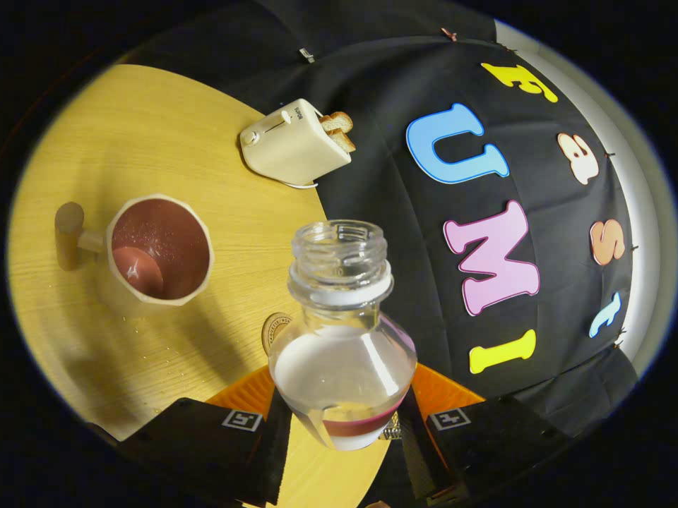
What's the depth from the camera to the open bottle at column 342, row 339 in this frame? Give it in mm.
around 83 mm
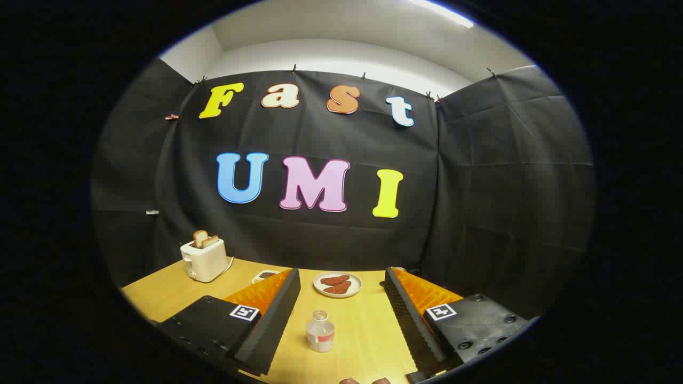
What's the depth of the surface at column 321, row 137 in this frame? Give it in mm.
around 904 mm
